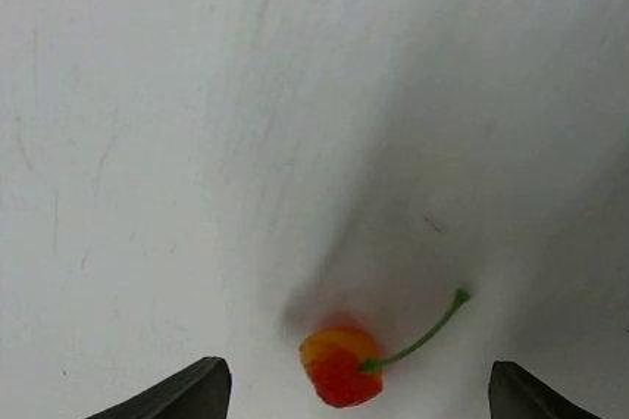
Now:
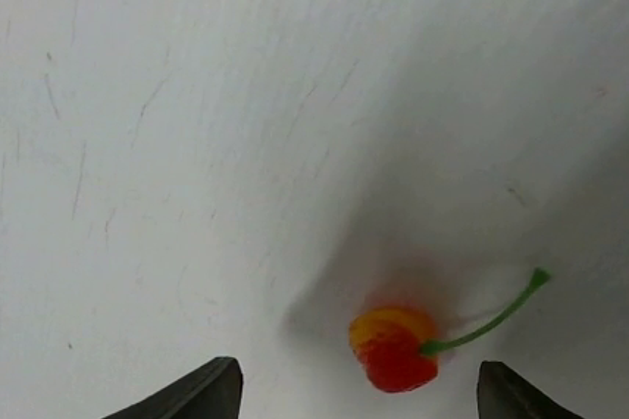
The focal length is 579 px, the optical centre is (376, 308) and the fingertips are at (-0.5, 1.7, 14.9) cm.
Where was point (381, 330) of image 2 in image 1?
[321, 350]
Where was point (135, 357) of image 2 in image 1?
[124, 381]
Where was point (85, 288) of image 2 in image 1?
[73, 319]
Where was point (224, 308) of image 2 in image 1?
[194, 334]
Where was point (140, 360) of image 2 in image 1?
[127, 384]
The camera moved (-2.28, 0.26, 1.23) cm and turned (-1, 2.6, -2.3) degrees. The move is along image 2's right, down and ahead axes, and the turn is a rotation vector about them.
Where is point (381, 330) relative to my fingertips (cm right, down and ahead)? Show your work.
Match in image 1: (321, 350)
Lens distortion: small
Without the rotation = (321, 350) rotated by (1, -2.6, 2.3) degrees = (293, 337)
Disparity in x = 293 - 381 = -88 px
Pixels from centre = 293 - 376 = -83 px
Depth = (focal length × move right - pixels from centre × move ahead) / disparity = (579 × (-2.28) - (-83) × 1.23) / (-88) = (-1320.12 - (-102.09)) / (-88) = -1218.03 / (-88) = 13.8 cm
Right of the camera = (x - centre x) × depth / focal length = (381 - 376) × 13.8 / 579 = 0.1 cm
Down from the camera = (y - centre y) × depth / focal length = (330 - 308) × 13.8 / 579 = 0.5 cm
Offset = (right, down, depth) - fingertips = (0.1, 0.5, 13.8) - (-0.5, 1.7, 14.9) = (0.6, -1.2, -1.1) cm
Between the fingers? maybe
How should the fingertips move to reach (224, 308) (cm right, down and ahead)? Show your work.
Match in image 1: (194, 334)
Lens distortion: small
Without the rotation = (194, 334) rotated by (1, -2.6, 2.3) degrees = (164, 316)
Disparity in x = 164 - 224 = -60 px
Pixels from centre = 164 - 376 = -212 px
Depth = (focal length × move right - pixels from centre × move ahead) / disparity = (579 × (-2.28) - (-212) × 1.23) / (-60) = (-1320.12 - (-260.76)) / (-60) = -1059.36 / (-60) = 17.7 cm
Right of the camera = (x - centre x) × depth / focal length = (224 - 376) × 17.7 / 579 = -4.6 cm
Down from the camera = (y - centre y) × depth / focal length = (308 - 308) × 17.7 / 579 = 0.0 cm
Offset = (right, down, depth) - fingertips = (-4.6, 0.0, 17.7) - (-0.5, 1.7, 14.9) = (-4.1, -1.7, 2.8) cm
Between the fingers? no
